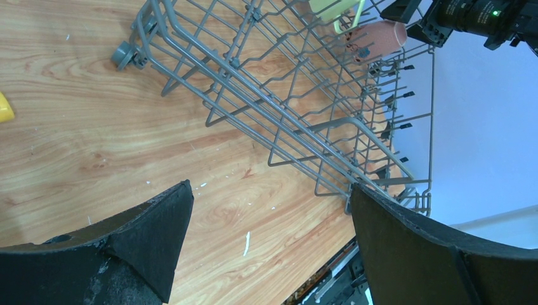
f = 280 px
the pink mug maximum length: 0.117 m
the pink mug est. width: 0.069 m
